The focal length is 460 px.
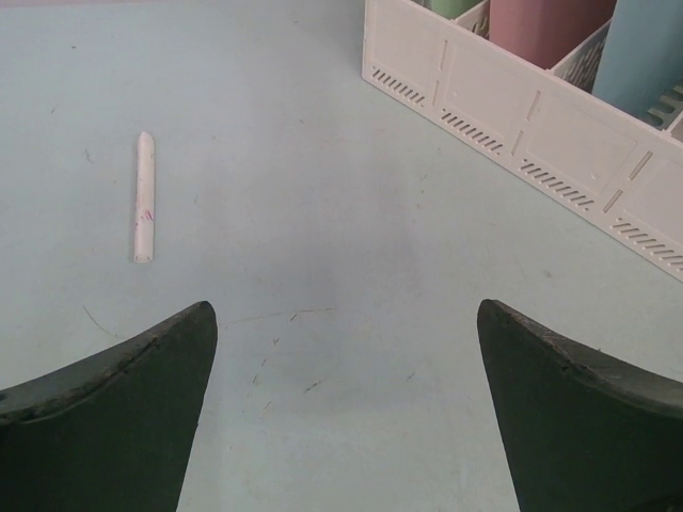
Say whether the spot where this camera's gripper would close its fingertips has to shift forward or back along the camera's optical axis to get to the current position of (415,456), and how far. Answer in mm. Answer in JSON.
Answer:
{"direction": "forward", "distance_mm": 106}

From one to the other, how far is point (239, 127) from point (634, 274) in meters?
0.33

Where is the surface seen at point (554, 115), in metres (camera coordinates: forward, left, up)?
(0.309, -0.145, 0.096)

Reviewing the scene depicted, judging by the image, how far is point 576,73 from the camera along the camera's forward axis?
32.5 centimetres

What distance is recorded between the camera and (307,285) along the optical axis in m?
0.31

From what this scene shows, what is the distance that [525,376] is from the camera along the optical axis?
109 millimetres

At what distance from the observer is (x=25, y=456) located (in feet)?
0.21

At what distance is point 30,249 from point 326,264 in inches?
8.36

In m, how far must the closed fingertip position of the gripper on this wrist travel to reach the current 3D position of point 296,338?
0.15

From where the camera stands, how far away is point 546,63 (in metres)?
0.37

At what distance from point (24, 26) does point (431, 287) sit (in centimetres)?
49.7

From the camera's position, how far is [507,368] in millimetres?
121

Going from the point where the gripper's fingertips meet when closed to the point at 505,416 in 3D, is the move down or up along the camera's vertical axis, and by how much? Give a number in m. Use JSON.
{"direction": "down", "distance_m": 0.026}

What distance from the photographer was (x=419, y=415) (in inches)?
10.53

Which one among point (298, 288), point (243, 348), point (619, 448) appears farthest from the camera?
point (298, 288)

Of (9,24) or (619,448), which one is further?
(9,24)

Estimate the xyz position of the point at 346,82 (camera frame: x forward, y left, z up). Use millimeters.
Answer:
(429, -5, 162)

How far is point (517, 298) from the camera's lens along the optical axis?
30.9cm

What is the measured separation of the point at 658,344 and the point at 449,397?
14.5cm

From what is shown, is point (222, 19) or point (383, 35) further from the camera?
point (222, 19)

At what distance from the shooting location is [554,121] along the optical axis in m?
0.31

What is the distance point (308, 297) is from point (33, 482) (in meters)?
0.24

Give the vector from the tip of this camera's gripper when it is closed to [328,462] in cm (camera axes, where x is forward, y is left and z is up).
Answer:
(10.5, 0.8, -9.7)

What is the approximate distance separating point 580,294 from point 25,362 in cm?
36.3

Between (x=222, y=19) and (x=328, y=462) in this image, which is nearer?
(x=328, y=462)

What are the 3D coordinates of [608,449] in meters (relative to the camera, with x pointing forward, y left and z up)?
(0.074, -0.044, -0.032)

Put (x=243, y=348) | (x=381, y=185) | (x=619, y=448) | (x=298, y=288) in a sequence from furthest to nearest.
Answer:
(x=381, y=185)
(x=298, y=288)
(x=243, y=348)
(x=619, y=448)
